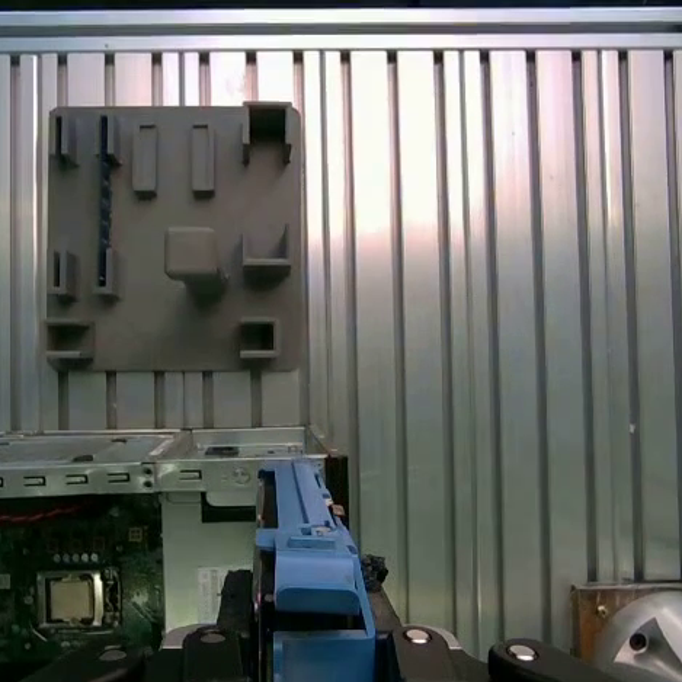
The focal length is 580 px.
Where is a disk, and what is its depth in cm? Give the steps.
Location: (304, 559)
Edges: (255, 577), (362, 577)
Apparent size = 362 - 255 = 107 px
Physical size: about 2.5 cm
Distance from the camera = focal length * physical size / apparent size = 580 * 2.5 / 107 = 13.6 cm
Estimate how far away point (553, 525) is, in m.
0.472
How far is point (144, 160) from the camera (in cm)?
45.9
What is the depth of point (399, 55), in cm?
48.3
